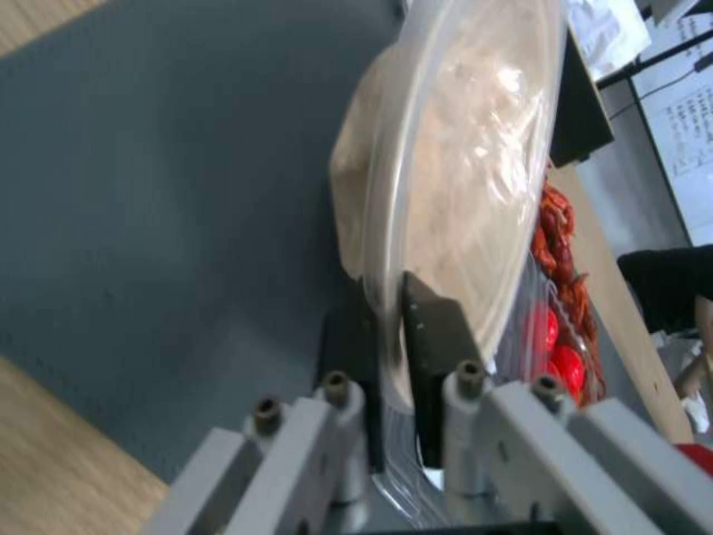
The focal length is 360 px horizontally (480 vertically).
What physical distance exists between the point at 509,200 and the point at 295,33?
0.459 ft

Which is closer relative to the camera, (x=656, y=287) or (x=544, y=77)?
(x=544, y=77)

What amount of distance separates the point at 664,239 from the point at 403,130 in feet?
11.216

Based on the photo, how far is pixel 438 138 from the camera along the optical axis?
0.174m

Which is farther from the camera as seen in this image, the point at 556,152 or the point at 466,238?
the point at 556,152

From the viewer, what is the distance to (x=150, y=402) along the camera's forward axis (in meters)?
0.115

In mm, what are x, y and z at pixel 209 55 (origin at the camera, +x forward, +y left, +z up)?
(163, 66, 73)

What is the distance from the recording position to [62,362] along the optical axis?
103 millimetres

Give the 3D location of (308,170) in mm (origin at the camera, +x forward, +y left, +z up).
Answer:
(187, 24, 39)

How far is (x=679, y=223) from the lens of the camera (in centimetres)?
255.2

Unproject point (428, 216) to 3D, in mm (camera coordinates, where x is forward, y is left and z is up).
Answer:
(175, -36, 20)

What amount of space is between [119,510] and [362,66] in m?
0.221

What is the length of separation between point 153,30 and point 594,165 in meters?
3.087

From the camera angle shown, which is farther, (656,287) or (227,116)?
(656,287)

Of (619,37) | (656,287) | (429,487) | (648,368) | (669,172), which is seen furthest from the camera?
(669,172)

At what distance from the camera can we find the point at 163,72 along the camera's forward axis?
147mm

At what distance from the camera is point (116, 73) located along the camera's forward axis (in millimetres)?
134

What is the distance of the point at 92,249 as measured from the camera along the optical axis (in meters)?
0.115

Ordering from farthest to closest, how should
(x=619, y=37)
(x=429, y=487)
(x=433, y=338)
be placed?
(x=619, y=37)
(x=429, y=487)
(x=433, y=338)

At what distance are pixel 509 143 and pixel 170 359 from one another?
7.08 inches

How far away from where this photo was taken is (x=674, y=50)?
6.289 feet

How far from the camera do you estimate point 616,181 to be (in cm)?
259.6
